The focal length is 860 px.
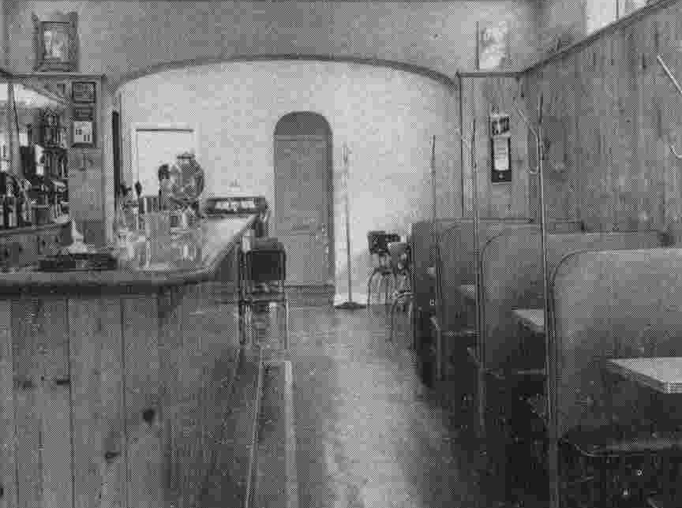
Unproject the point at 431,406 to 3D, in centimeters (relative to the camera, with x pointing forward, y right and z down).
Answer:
(520, 55, 93)

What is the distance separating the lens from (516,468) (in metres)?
3.99

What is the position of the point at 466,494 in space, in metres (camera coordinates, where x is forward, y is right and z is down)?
(3.65, 0.53, 1.02)

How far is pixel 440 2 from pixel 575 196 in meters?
2.93

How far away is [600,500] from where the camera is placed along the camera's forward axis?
3303 mm

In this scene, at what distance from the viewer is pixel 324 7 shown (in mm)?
9168

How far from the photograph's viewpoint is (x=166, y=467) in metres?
2.69

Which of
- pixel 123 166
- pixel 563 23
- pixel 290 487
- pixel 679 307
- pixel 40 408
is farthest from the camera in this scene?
pixel 123 166

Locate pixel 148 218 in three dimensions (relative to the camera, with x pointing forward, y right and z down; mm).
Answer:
(6203, -1393, -254)

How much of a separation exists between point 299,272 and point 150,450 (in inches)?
403

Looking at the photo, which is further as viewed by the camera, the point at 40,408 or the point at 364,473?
the point at 364,473

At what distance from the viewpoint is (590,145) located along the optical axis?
24.1 ft

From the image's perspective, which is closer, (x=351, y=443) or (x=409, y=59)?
(x=351, y=443)

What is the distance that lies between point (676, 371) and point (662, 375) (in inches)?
3.4

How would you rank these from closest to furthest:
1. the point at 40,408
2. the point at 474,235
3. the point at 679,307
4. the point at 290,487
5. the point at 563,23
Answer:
1. the point at 40,408
2. the point at 679,307
3. the point at 290,487
4. the point at 474,235
5. the point at 563,23

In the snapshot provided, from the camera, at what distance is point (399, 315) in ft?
31.2

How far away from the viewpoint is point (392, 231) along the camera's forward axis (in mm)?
11130

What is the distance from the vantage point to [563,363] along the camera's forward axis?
3136 millimetres

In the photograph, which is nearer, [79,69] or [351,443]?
[351,443]

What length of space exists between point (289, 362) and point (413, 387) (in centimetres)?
129

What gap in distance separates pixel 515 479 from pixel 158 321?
6.46ft

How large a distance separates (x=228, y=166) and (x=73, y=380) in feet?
29.6

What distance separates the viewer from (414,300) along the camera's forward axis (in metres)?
7.19
